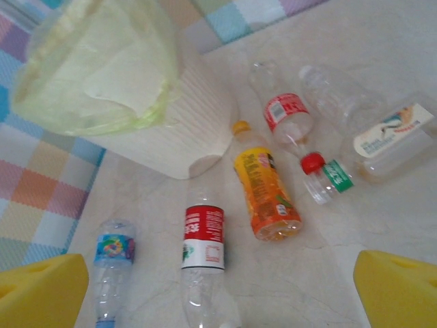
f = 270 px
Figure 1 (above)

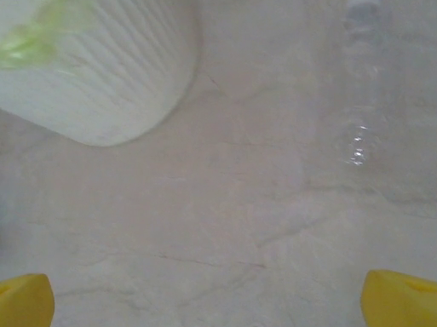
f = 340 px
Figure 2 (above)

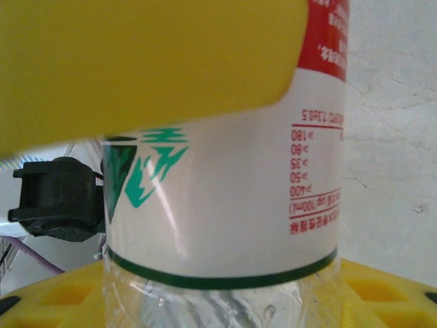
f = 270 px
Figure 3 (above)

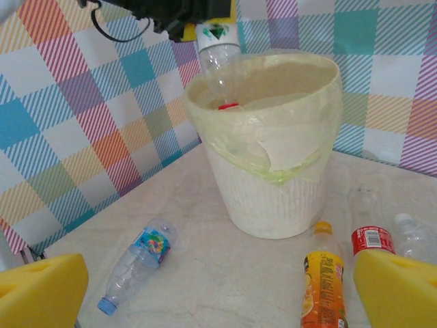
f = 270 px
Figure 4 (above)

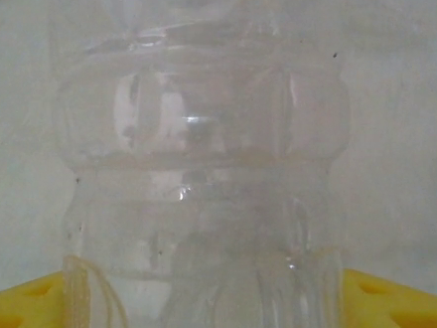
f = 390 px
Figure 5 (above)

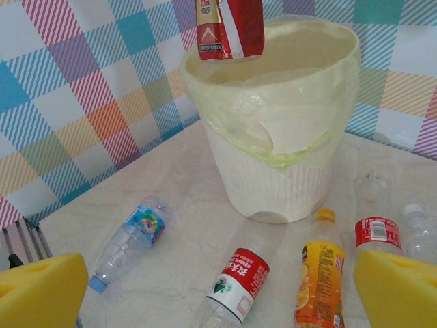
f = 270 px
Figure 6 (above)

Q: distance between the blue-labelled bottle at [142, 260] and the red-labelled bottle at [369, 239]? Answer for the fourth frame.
Around 40.4 cm, point to point.
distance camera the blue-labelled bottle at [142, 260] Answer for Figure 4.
It's roughly 51.2 cm from the lens.
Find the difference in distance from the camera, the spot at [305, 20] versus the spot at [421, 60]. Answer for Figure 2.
My estimate is 5.1 cm.
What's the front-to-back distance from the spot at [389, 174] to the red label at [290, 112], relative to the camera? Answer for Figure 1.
About 5.6 cm further away.
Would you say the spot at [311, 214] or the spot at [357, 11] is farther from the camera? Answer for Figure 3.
The spot at [357, 11] is further away.
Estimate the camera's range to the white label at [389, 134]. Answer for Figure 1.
I'd estimate 28.8 cm.
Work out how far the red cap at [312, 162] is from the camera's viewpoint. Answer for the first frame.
Approximately 34.7 cm.
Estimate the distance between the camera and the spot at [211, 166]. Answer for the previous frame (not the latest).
14.0 cm or so.
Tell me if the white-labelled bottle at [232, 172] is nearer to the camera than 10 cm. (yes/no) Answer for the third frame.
yes
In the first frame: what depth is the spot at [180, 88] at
I'd estimate 37.9 cm.
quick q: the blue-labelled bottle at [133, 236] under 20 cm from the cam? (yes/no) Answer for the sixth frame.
no
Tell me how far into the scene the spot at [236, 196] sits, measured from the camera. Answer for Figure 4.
The spot at [236, 196] sits about 50.3 cm away.
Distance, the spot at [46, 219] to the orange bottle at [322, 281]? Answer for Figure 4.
Somewhere around 68.7 cm.
